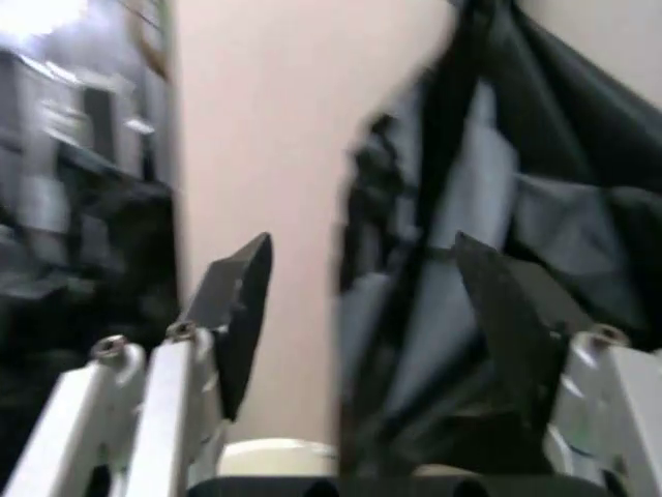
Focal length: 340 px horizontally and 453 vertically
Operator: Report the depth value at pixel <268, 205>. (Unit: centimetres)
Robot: 54.7 cm.
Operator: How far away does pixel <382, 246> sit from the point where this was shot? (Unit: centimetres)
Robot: 35.5 cm.
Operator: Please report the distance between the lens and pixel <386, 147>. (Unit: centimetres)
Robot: 35.0 cm.
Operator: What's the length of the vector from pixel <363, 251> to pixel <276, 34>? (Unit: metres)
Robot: 0.311 m.
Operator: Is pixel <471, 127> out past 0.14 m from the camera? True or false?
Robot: True.
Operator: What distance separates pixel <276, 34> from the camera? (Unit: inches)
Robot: 20.1 in.
